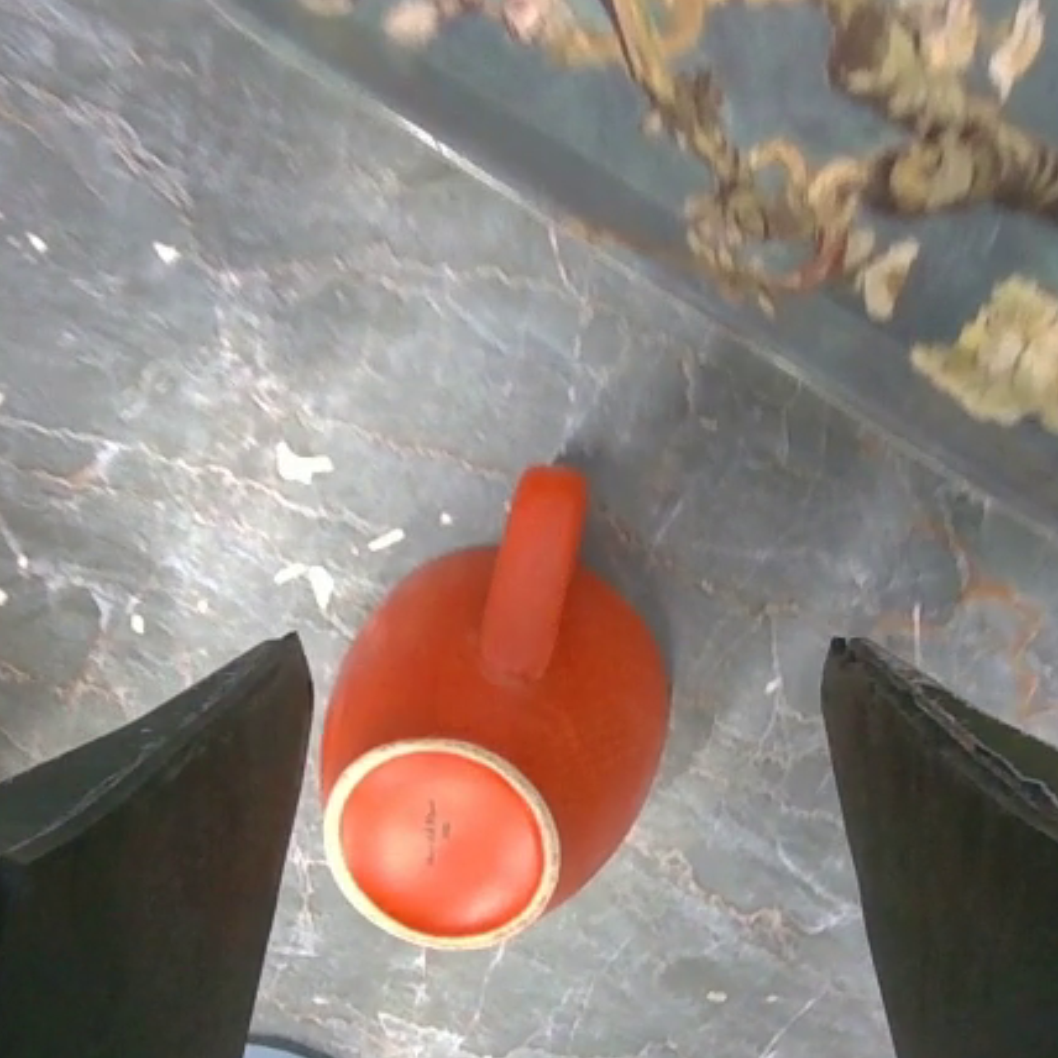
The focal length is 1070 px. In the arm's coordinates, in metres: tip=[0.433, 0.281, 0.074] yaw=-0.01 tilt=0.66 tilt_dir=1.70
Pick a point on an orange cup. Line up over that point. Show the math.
Orange cup: pixel (498, 710)
Spot straight below the gripper: (593, 578)
Gap right in the picture ≈ -0.012 m
Gap up in the picture ≈ -0.013 m
Picture right, in the arm's axes = (cos(yaw), sin(yaw)) = (cos(-0.01), sin(-0.01)) = (1.000, -0.010)
Picture up, in the arm's axes = (-sin(yaw), cos(yaw)) = (0.010, 1.000)
Move = gap right × picture right + gap up × picture up = -0.012 × (1.000, -0.010) + (-0.013) × (0.010, 1.000) = (-0.012, -0.013) m
Goal = tip + move = (0.433, 0.281) + (-0.012, -0.013) = (0.421, 0.268) m
Distance to move = √((-0.012)² + (-0.013)²) = 0.018 m
Lined up to begin with (within 0.02 m)? 0.018 < 0.02, so yes
